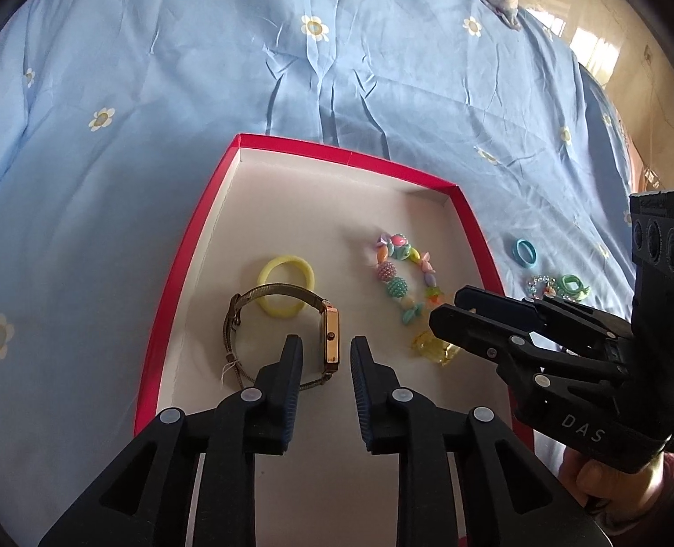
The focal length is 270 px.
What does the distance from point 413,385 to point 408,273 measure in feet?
0.259

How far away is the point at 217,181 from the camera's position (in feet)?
0.535

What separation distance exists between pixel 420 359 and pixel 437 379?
0.056 ft

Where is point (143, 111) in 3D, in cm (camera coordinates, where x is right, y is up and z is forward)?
(-25.3, 21.8, 24.2)

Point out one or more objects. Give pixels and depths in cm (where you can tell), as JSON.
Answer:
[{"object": "red box", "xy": [187, 250], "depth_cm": 12.9}, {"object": "yellow hair tie", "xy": [309, 271]}, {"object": "colourful bead bracelet", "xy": [399, 282]}, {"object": "gold watch", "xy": [332, 340], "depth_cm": 12.5}]

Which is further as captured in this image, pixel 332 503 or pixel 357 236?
pixel 357 236

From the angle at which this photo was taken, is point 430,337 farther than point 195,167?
No

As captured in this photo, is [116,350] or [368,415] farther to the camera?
[116,350]

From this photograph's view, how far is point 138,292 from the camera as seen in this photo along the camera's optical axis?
14.3 centimetres

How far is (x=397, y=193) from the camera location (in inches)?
9.29

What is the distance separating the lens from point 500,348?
100 millimetres

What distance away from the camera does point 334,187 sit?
216mm

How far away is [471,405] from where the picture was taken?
14.3 centimetres

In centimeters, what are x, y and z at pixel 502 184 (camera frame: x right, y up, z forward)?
(23.3, 12.4, 31.3)

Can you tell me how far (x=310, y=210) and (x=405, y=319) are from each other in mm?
103

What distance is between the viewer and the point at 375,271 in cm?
18.3

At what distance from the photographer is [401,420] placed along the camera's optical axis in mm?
70

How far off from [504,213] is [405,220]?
0.154 m
